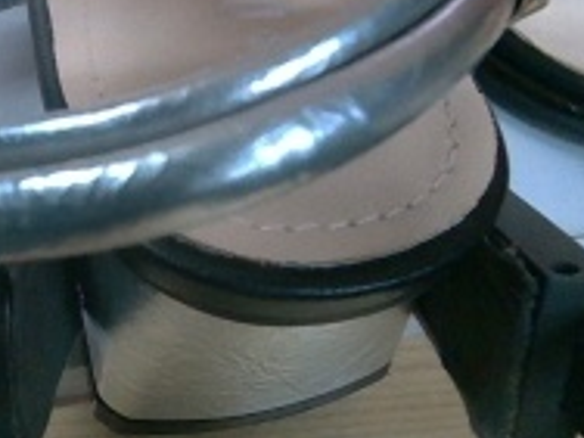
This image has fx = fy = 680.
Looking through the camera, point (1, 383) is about seven centimetres away.
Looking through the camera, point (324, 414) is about twelve centimetres away.
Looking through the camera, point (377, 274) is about seven centimetres away.
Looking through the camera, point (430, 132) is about eight centimetres away.
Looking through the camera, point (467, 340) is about nine centimetres away.
